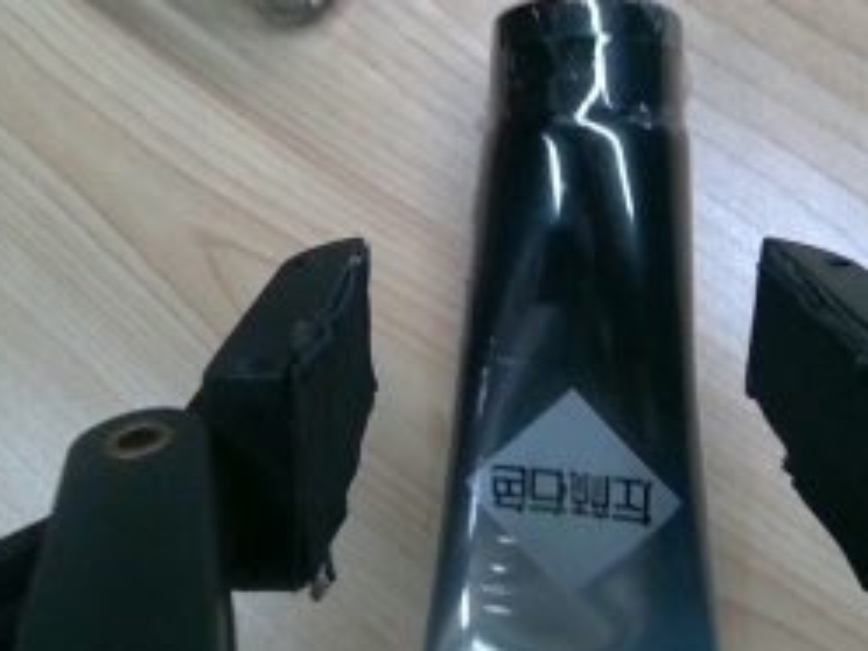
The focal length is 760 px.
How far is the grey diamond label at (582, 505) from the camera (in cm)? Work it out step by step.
Physical size ~ 2.3 cm
Edge pixels: (519, 439), (626, 551)
Size in the image = sqrt((626 - 519)**2 + (551 - 439)**2) = 155 px
Distance = focal length * physical size / size in the image = 760 * 2.3 / 155 = 11.3 cm
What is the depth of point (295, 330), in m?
0.078
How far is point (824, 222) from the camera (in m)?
0.163
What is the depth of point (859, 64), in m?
0.167
